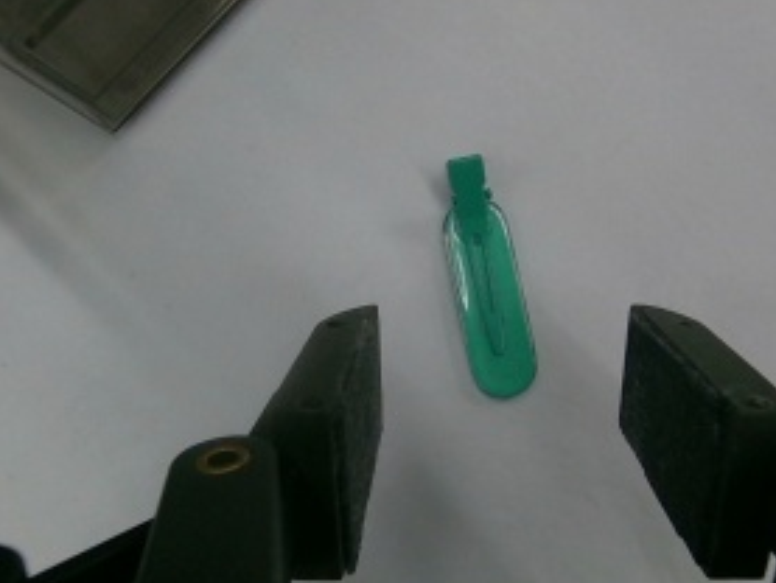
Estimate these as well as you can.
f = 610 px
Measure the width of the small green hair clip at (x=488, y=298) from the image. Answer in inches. 0.6 inches.
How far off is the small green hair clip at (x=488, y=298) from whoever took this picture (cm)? 13.7 centimeters.
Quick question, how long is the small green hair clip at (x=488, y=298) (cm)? 5.3 centimeters.
